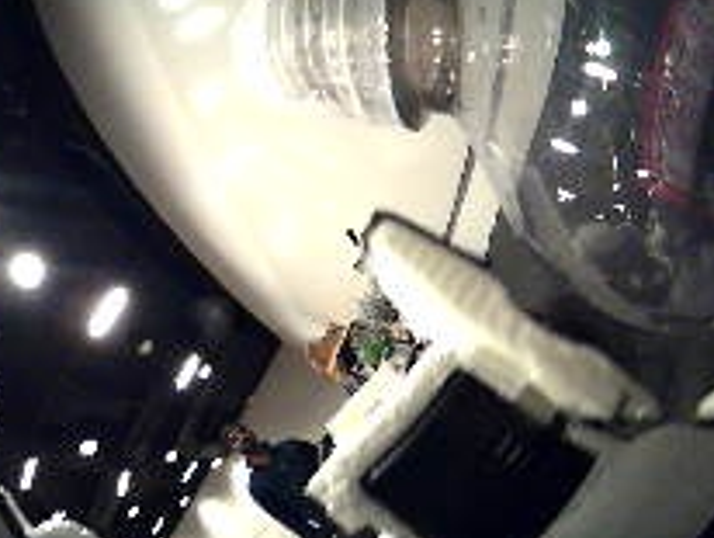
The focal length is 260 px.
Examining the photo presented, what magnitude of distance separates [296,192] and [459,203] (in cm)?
77.0

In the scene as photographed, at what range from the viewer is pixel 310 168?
1071 millimetres

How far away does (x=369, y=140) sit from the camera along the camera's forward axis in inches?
33.13

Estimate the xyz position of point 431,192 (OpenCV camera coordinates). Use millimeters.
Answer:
(279, -274, 932)

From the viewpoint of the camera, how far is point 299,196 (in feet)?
4.142

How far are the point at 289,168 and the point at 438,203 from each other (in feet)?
2.205

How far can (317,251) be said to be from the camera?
1.640 m

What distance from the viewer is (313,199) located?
123.9 cm

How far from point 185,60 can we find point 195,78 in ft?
0.313

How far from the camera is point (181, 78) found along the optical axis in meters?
0.858

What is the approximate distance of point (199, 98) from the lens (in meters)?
0.942

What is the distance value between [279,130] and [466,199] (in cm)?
78.4

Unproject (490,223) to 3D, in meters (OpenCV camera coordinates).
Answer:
(0.508, -0.156, 0.939)

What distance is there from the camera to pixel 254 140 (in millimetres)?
1052

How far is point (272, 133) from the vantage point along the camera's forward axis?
3.209 feet

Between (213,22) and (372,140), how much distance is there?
743 mm

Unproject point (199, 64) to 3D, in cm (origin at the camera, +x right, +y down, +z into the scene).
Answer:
(-65.3, -83.7, 76.7)
